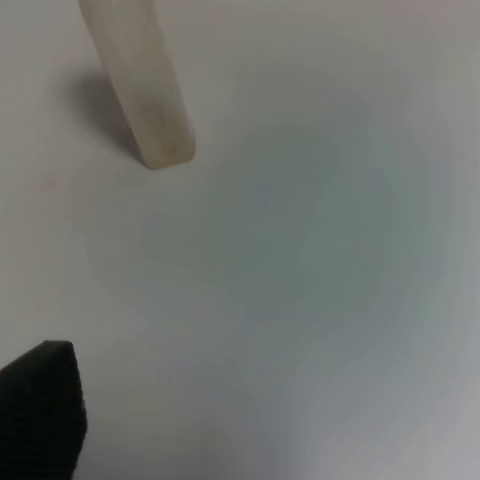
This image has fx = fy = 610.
The bottle right of the gripper? True or false?
False
In the eye-in-hand camera, how far vertically is the bottle from the gripper's approach line, in mm? Roughly is fine. Leave out the unit. Count down as positive.
-8
